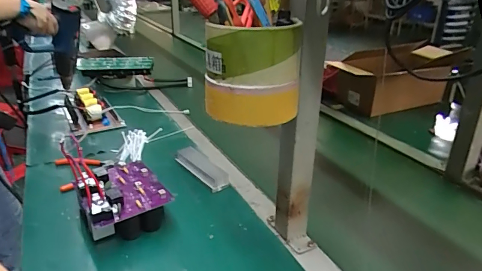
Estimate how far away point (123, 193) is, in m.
0.638
